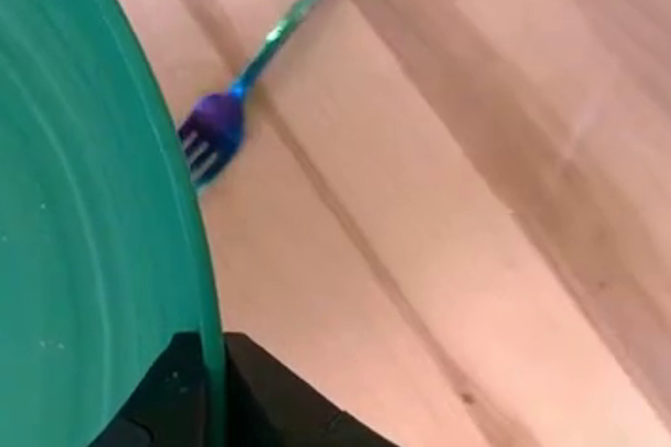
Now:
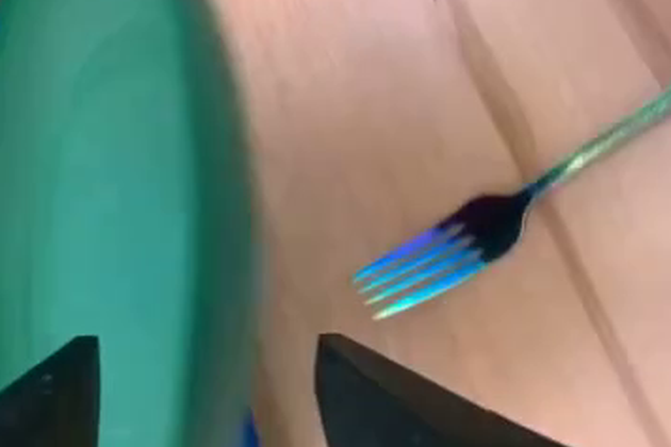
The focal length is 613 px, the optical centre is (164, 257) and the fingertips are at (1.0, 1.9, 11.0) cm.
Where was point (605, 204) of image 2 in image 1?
[303, 80]
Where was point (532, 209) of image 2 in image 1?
[248, 101]
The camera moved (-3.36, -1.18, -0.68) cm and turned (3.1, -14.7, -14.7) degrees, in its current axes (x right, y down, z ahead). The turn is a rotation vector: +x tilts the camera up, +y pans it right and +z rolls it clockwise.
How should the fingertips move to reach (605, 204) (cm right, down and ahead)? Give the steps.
Same point in image 1: (303, 80)
Lens distortion: small
Corrected for the turn = (303, 80) rotated by (-3.1, 14.7, 14.7) degrees = (520, 164)
Disparity in x = 520 - 605 = -85 px
Pixels from centre = 520 - 164 = 356 px
Depth = (focal length × move right - pixels from centre × move ahead) / disparity = (613 × (-3.36) - 356 × (-0.68)) / (-85) = (-2059.68 - (-242.08)) / (-85) = -1817.6 / (-85) = 21.4 cm
Right of the camera ≈ 15.6 cm
Down from the camera ≈ -1.9 cm
From the fingertips = (right, down, depth) - fingertips = (15.6, -1.9, 21.4) - (1.0, 1.9, 11.0) = (14.6, -3.8, 10.4) cm
Would the fingertips close on that exact spot? no
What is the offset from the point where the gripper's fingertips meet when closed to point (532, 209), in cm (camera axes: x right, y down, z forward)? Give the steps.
Same point in image 1: (248, 101)
Lens distortion: small
Corrected for the turn = (248, 101) rotated by (-3.1, 14.7, 14.7) degrees = (451, 174)
Disparity in x = 451 - 532 = -81 px
Pixels from centre = 451 - 164 = 287 px
Depth = (focal length × move right - pixels from centre × move ahead) / disparity = (613 × (-3.36) - 287 × (-0.68)) / (-81) = (-2059.68 - (-195.16)) / (-81) = -1864.52 / (-81) = 23.0 cm
Right of the camera = (x - centre x) × depth / focal length = (532 - 164) × 23.0 / 613 = 13.8 cm
Down from the camera = (y - centre y) × depth / focal length = (209 - 257) × 23.0 / 613 = -1.8 cm
From the fingertips = (right, down, depth) - fingertips = (13.8, -1.8, 23.0) - (1.0, 1.9, 11.0) = (12.8, -3.7, 12.0) cm
Would the fingertips close on that exact spot? no
